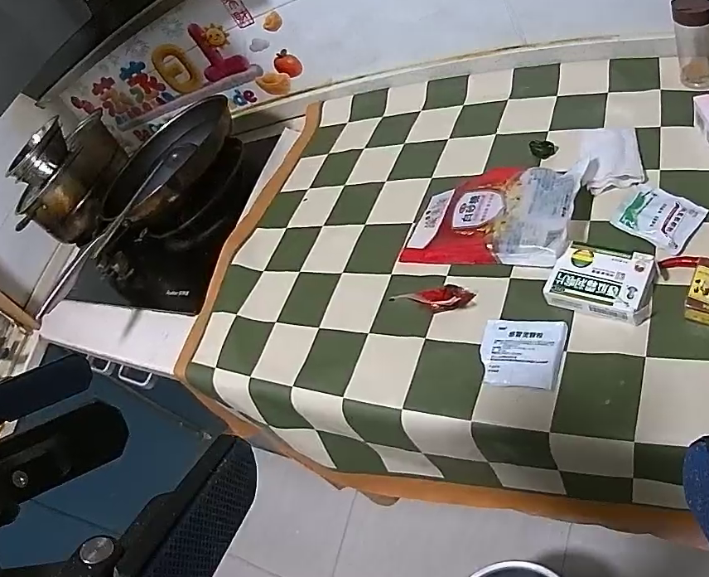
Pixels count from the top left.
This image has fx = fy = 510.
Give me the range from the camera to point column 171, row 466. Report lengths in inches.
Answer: Close to 60.6 in.
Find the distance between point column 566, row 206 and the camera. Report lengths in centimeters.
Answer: Close to 52.5 cm.
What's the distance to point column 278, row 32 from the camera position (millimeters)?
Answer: About 865 mm.
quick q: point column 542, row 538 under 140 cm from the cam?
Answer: yes
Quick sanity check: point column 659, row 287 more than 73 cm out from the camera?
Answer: no
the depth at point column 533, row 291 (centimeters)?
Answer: Around 50.9 cm.
